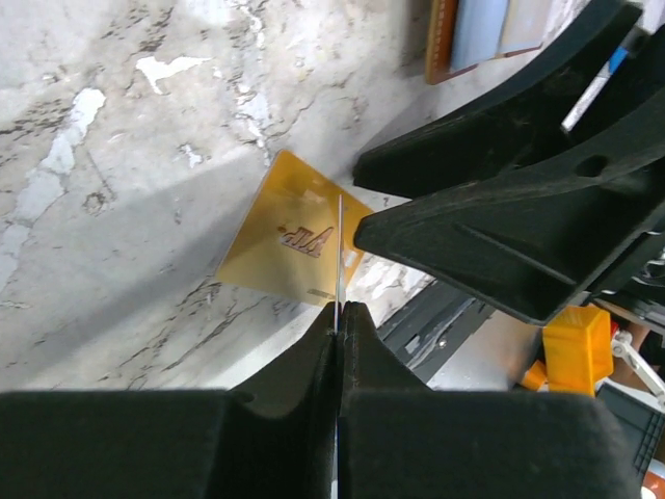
Distance, the point at (635, 35) to the point at (219, 134)? Answer in cm. No need to be exact.

16 centimetres.

What distance separates the point at (635, 35) from the camera? Answer in cm. No need to be exact.

16 centimetres.

please estimate depth for the point at (186, 27)
Answer in cm. No need to be exact.

12 centimetres.

camera to the point at (36, 358) distance pls
Answer in cm. No need to be exact.

13 centimetres.

How far does the point at (582, 438) lie from the point of view of this shot? Answer in cm. No need to be exact.

3 centimetres.

Kindly provide the distance between the point at (27, 238) and the point at (36, 358). Answer in cm. No need to be exact.

4 centimetres.

What distance separates the point at (219, 134) from the camera? Answer in cm. No need to be exact.

14 centimetres.

